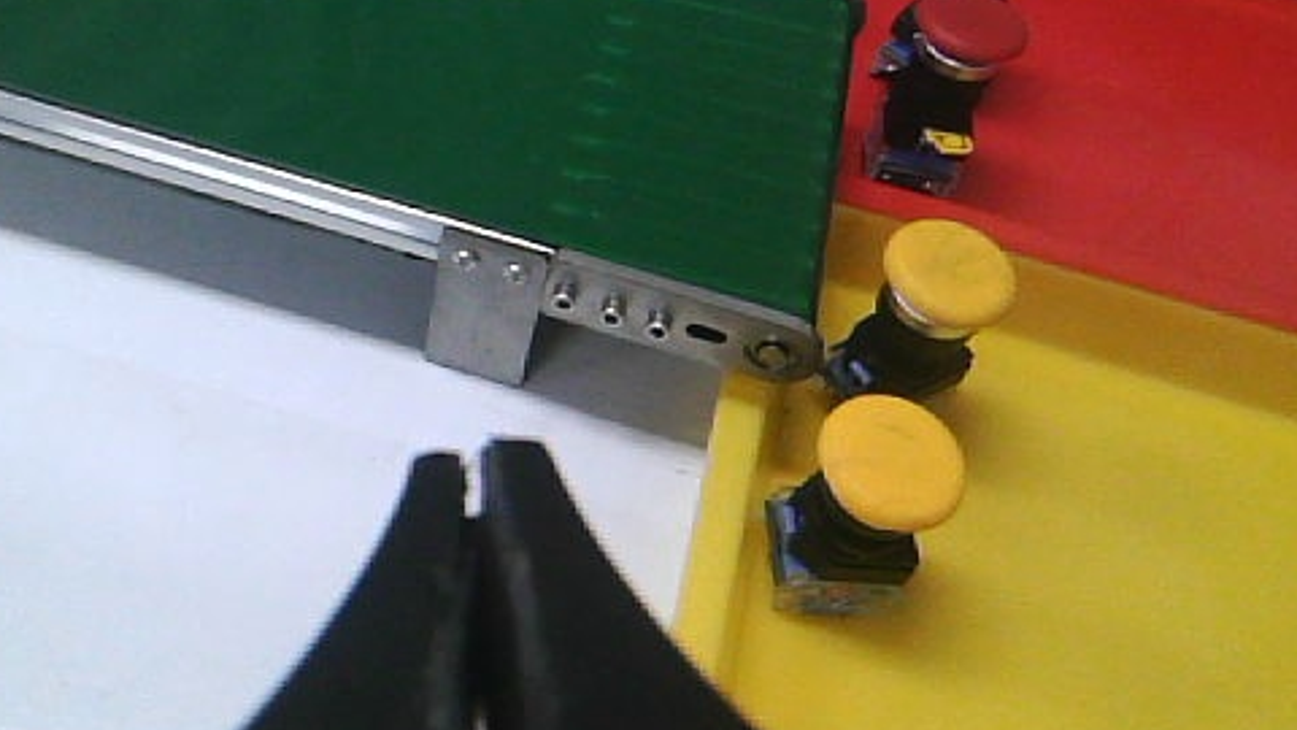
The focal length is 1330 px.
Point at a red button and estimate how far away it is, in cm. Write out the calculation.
Position in the image: (963, 22)
Edges: (917, 27), (1025, 27)
Span in the image = 1025 - 917 = 108 px
True span ~ 3.6 cm
Distance from the camera = focal length * true span / span in the image = 1330 * 3.6 / 108 = 44.3 cm
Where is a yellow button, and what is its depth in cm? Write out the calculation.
Position in the image: (887, 455)
Edges: (820, 463), (963, 463)
Span in the image = 963 - 820 = 143 px
True span ~ 3.7 cm
Distance from the camera = focal length * true span / span in the image = 1330 * 3.7 / 143 = 34.4 cm
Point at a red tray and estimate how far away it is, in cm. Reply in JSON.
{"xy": [1163, 139], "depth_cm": 54.3}
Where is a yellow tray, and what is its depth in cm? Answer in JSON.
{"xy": [1103, 679], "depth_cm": 39.0}
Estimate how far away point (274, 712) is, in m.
0.075
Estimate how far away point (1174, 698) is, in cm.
38.8
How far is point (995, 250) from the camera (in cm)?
39.2
